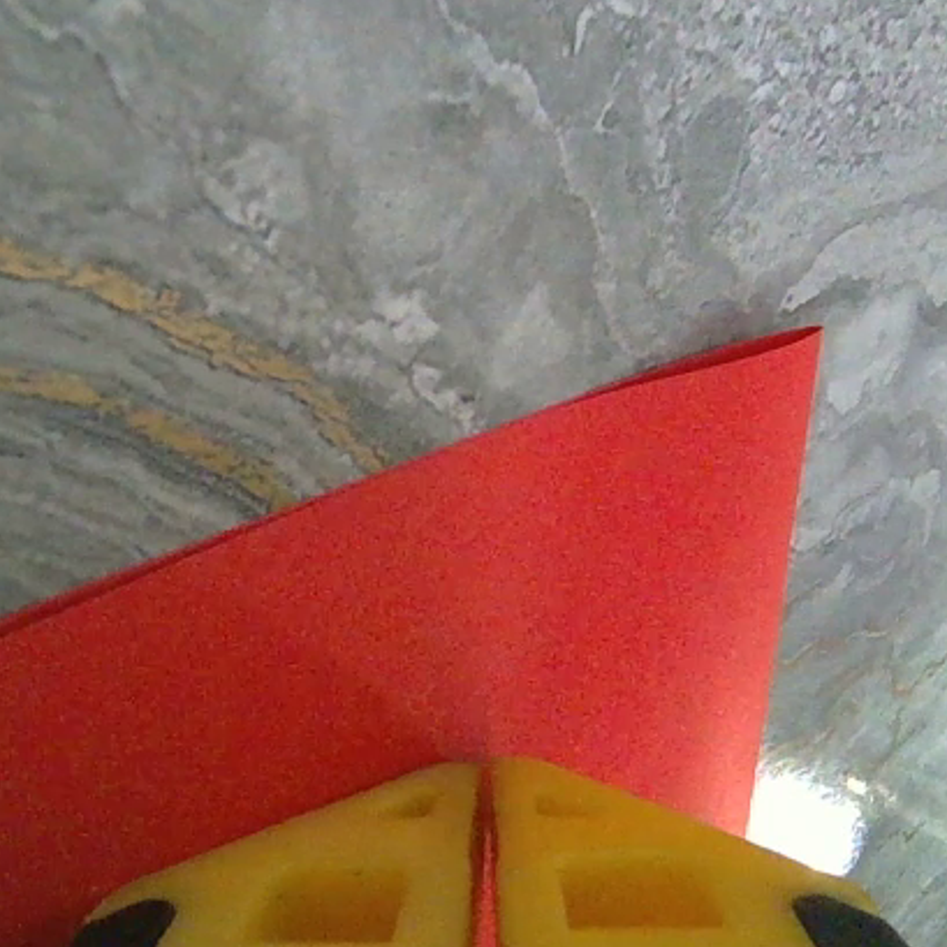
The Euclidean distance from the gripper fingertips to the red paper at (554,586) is 2.5 cm.
